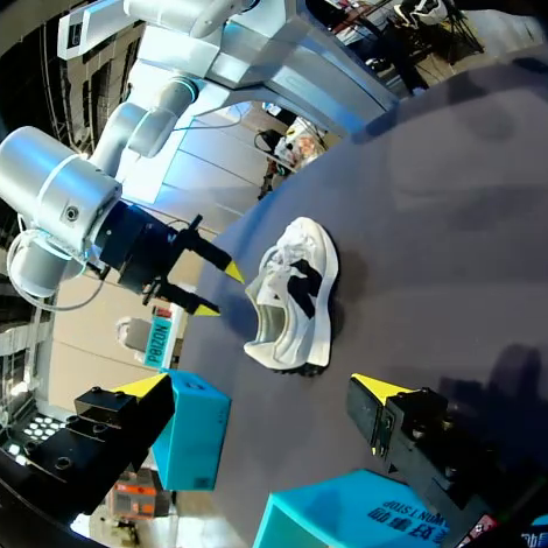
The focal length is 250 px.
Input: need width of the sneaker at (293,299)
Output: Probably around 0.137 m.
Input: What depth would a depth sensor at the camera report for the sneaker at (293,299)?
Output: I'd estimate 0.361 m.
